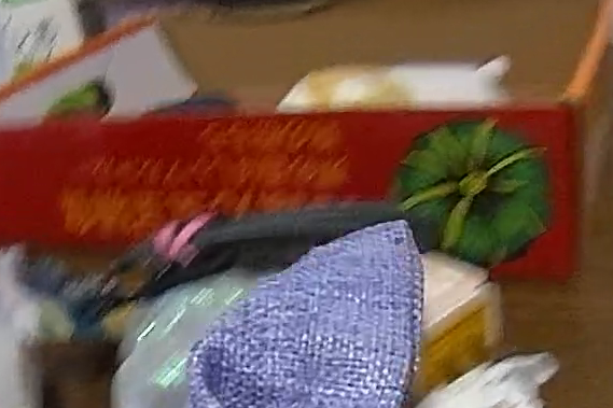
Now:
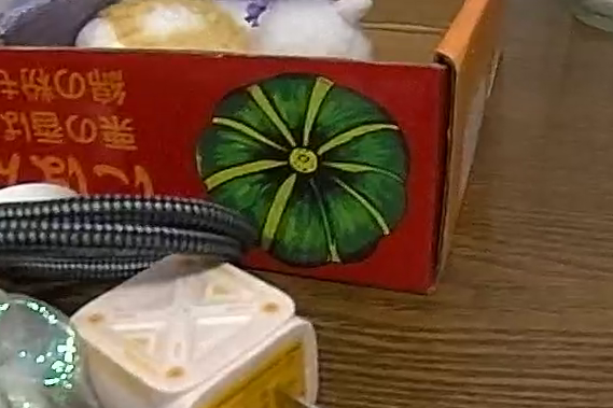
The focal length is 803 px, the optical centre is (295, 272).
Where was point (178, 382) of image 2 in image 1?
hidden
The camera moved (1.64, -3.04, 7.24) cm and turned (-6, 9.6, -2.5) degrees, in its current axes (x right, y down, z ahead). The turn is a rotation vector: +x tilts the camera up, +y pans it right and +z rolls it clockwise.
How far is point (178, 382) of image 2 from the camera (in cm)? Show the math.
Same point in image 1: hidden, so can't triangulate
Depth: about 15.9 cm
